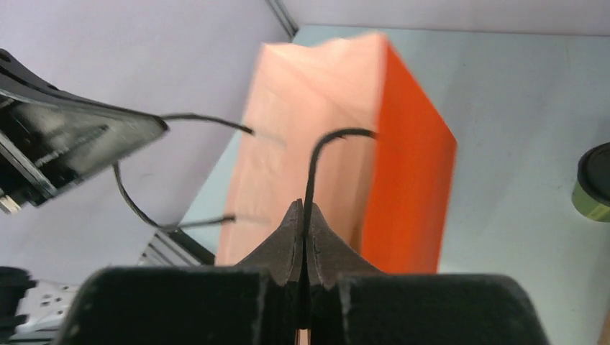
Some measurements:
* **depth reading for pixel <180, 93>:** 0.78 m.
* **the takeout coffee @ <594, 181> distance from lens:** 0.38 m.
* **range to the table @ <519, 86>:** 0.59 m.
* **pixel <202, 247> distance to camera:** 0.77 m.
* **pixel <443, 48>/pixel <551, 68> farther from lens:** Pixel <443, 48>.
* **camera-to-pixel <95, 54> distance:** 0.62 m.
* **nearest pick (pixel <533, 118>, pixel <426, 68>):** Pixel <533, 118>.
